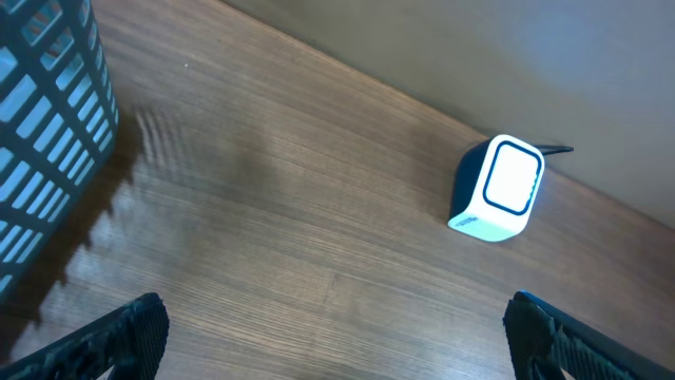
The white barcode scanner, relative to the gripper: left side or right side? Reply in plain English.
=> I'd say right.
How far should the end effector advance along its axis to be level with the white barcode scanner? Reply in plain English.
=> Around 12.7 inches to go.
